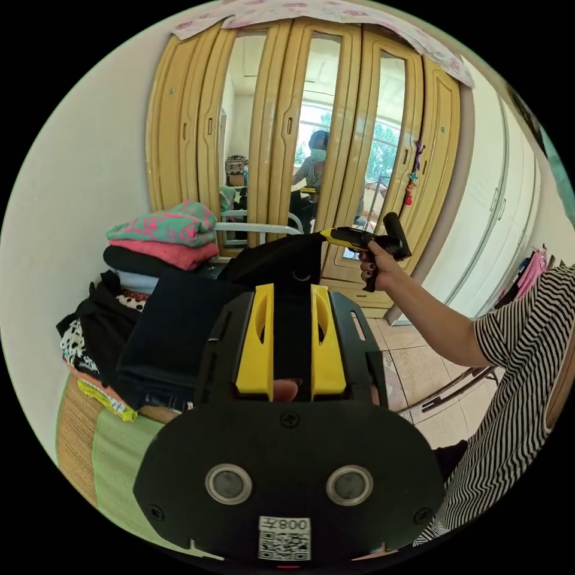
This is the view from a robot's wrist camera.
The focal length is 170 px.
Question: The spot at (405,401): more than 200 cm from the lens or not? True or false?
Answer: false

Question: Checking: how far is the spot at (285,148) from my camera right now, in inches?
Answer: It's roughly 28.4 in from the lens.

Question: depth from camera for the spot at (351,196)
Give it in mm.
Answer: 1016 mm or so.

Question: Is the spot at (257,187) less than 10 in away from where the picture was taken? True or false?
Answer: false

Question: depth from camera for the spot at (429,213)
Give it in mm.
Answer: I'd estimate 1058 mm.

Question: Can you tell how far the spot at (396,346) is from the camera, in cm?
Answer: Estimated at 168.9 cm.

